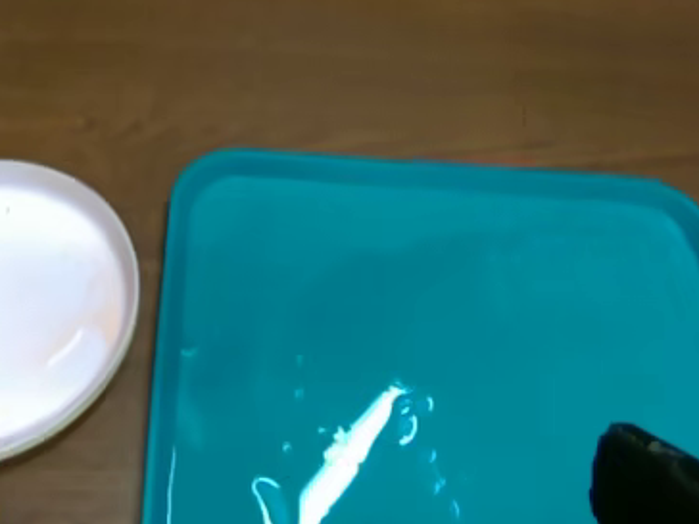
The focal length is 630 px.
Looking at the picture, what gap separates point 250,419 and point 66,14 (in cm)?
37.9

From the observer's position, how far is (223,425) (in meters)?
0.357

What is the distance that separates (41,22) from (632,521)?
55.1cm

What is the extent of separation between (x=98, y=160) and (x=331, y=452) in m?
0.258

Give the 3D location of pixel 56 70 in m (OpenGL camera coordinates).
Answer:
(-0.232, 0.152, -0.468)

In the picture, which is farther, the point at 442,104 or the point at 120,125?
the point at 442,104

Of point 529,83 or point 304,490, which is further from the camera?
point 529,83

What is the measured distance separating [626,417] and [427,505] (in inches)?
5.91

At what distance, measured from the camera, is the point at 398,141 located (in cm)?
50.7

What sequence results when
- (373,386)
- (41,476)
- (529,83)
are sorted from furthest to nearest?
(529,83) > (373,386) > (41,476)

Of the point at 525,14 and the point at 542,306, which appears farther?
the point at 525,14

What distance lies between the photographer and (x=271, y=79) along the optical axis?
1.680ft

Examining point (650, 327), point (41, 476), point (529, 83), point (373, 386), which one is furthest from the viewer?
point (529, 83)

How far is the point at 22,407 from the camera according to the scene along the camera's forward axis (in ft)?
1.095

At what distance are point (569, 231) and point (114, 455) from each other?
358 mm

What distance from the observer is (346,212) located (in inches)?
17.86

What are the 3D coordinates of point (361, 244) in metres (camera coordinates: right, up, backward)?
(0.008, 0.012, -0.442)

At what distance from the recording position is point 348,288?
16.57 inches

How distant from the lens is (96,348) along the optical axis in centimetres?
35.1

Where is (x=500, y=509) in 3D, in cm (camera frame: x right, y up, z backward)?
(8.4, -14.0, -36.9)

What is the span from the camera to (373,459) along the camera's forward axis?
36.7cm

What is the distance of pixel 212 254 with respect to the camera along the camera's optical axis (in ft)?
1.349

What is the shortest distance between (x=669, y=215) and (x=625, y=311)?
109 millimetres
